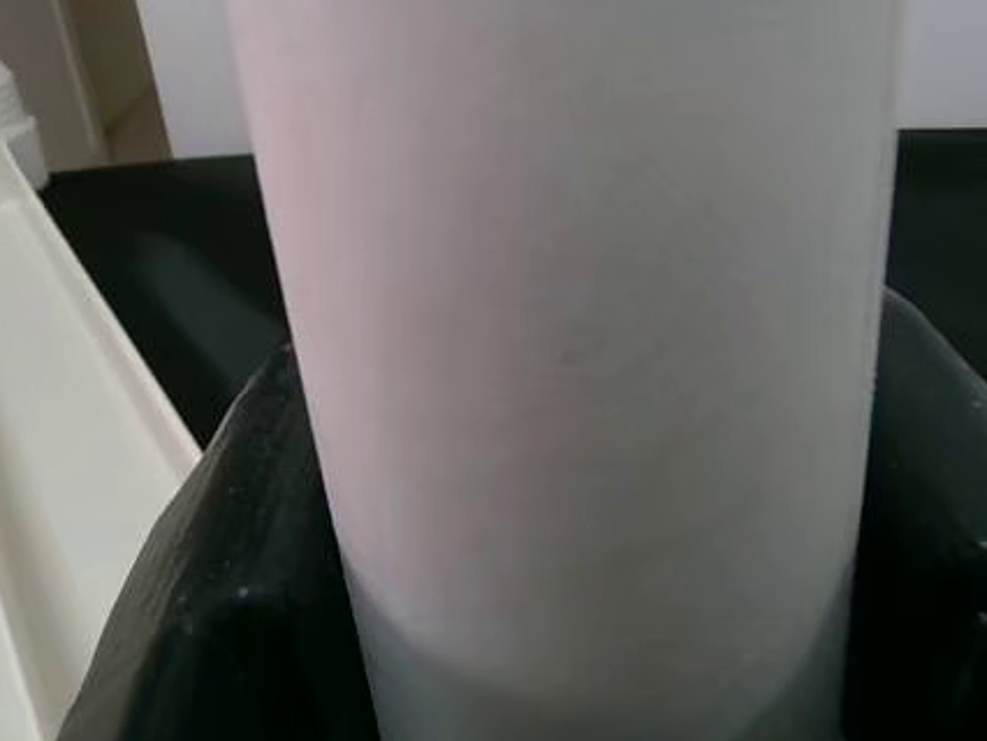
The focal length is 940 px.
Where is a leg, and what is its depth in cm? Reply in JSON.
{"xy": [559, 153], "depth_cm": 5.0}
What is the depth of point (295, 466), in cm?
6.3
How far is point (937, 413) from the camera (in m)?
0.06
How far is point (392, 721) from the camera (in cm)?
6.3
